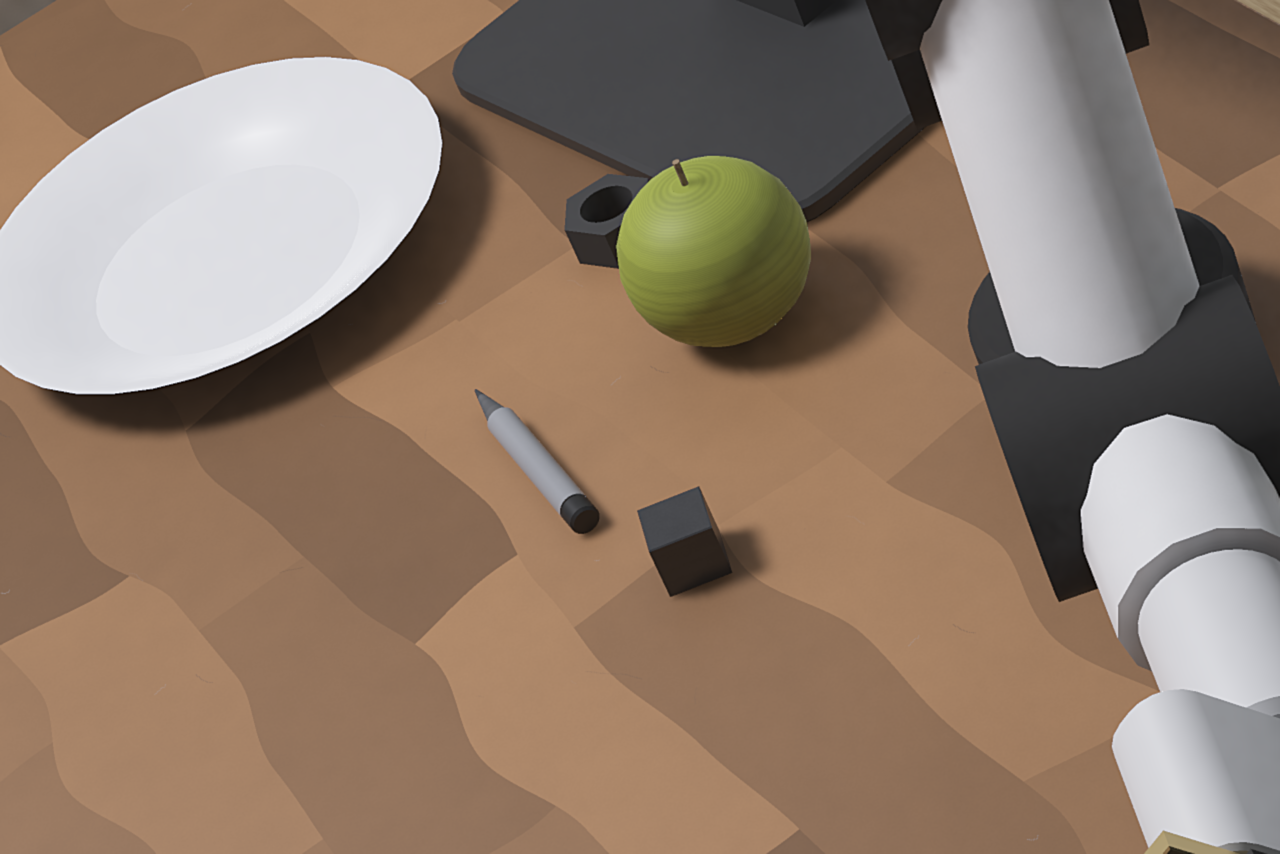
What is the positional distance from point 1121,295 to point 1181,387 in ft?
0.10

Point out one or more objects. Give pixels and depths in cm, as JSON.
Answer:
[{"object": "plate", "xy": [212, 223], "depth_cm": 143.3}, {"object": "nut", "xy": [600, 218], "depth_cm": 134.4}]

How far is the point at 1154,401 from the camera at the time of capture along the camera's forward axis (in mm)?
956

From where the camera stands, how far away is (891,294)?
1.26 m

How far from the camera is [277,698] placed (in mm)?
1214

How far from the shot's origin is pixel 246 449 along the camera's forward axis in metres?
1.32

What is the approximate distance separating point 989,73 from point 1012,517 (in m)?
0.23

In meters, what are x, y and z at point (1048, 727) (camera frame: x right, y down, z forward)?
(0.123, 0.091, 1.085)

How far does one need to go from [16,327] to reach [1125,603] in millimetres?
602

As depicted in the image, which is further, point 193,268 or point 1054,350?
point 193,268

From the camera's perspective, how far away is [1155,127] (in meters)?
1.28

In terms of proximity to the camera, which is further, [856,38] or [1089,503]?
[856,38]

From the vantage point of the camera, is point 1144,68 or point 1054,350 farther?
point 1144,68

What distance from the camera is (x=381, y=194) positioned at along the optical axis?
139.9 cm

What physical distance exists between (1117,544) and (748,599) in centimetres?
25.3

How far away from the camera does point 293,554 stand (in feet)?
4.16

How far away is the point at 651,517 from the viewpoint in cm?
118.3

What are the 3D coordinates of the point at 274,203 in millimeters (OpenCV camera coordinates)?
(-145, -89, 1428)
